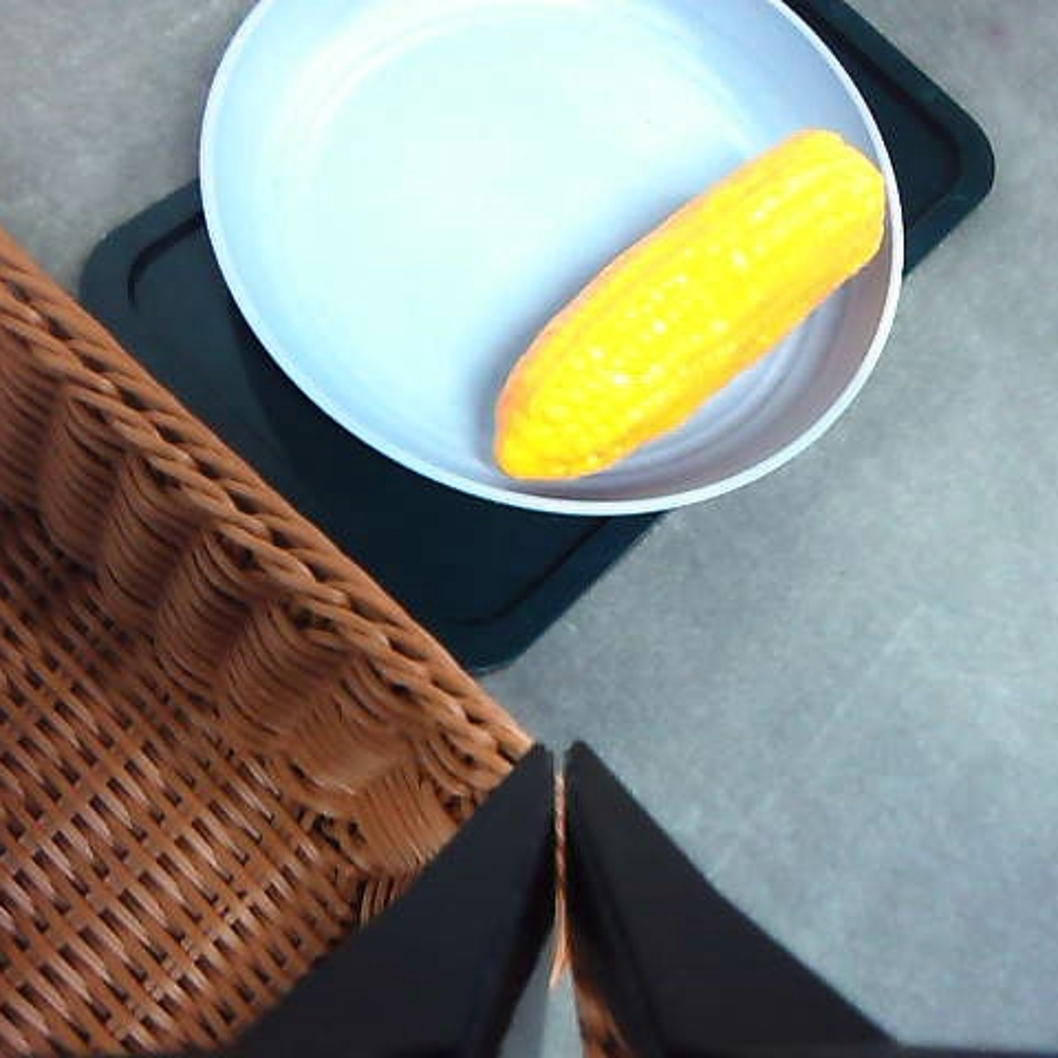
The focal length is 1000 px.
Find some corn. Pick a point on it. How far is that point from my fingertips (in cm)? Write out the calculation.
Where the fingertips would meet: pixel (569, 770), depth ≈ 12.3 cm
Corn: pixel (699, 298), depth ≈ 26.3 cm
Forward = object depth − fingertip depth = 26.3 − 12.3 = 14.0 cm
Right of the fingertips ≈ 3.5 cm
Down from the fingertips ≈ -9.1 cm
Total distance = √(forward² + right² + down²) = √(14.0² + 3.5² + (-9.1)²) = 17.1 cm
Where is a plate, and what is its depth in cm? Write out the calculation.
Pixel: (424, 170)
Edge pixels: (217, 257), (900, 257)
Span in the image = 900 − 217 = 683 px
True span ≈ 19.6 cm
Distance = focal length × true span / span in the image = 1000 × 19.6 / 683 = 28.7 cm
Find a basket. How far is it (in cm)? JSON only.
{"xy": [203, 748], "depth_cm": 24.3}
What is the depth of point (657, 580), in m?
0.288
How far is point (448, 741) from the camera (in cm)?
20.4
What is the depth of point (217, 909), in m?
0.231
